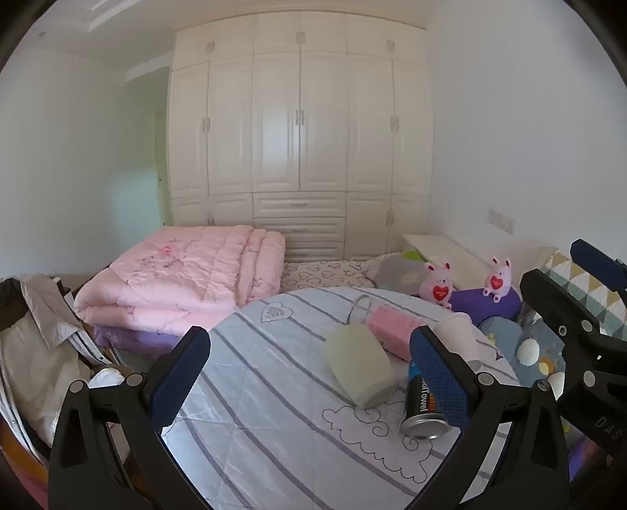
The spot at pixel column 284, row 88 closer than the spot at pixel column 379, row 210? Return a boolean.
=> true
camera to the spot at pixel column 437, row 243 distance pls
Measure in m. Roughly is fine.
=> around 1.6 metres
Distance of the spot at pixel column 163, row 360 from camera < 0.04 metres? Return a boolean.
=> false
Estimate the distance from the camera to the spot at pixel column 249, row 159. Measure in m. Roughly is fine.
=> around 1.8 metres
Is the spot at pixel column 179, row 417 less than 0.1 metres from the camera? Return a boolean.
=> false
